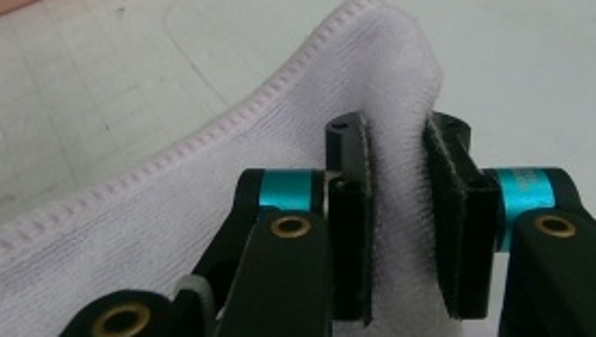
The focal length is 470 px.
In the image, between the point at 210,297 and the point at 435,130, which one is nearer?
the point at 210,297

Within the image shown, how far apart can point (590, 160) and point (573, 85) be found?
0.04 metres

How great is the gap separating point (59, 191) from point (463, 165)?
20.8cm

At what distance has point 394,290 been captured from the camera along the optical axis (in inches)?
3.97

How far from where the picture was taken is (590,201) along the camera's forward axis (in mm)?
181

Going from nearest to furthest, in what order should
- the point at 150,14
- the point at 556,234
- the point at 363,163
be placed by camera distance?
the point at 556,234
the point at 363,163
the point at 150,14

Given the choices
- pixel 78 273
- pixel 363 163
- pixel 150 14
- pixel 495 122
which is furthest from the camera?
pixel 150 14

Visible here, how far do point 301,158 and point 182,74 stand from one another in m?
0.13

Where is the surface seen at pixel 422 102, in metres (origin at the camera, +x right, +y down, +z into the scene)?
(0.030, -0.016, 0.110)

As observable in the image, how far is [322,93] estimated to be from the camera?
0.16m

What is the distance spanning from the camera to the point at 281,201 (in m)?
0.08

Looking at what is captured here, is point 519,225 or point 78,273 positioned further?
point 78,273

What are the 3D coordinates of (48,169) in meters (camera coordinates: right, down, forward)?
(-0.122, 0.000, 0.245)

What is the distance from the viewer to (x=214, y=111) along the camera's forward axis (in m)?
0.25

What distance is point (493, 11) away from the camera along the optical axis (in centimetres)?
25.5

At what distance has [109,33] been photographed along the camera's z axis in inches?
11.95

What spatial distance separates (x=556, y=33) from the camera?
23.7 centimetres

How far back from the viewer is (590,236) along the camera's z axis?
64 mm

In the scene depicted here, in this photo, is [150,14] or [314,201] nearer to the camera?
[314,201]

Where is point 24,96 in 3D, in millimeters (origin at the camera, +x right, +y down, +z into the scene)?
(-155, -42, 281)

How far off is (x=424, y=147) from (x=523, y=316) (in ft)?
0.14

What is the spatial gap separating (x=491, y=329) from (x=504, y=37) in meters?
0.16

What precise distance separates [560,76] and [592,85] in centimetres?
1.5
